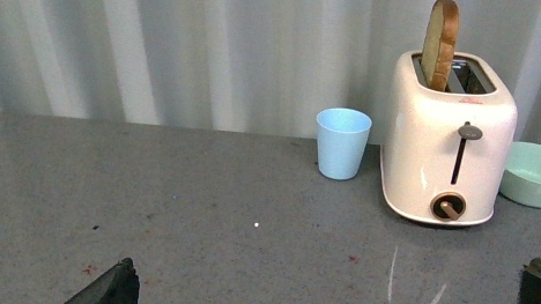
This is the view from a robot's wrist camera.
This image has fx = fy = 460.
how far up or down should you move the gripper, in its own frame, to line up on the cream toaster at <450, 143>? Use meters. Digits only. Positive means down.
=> 0.146
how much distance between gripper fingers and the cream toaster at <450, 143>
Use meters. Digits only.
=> 0.435
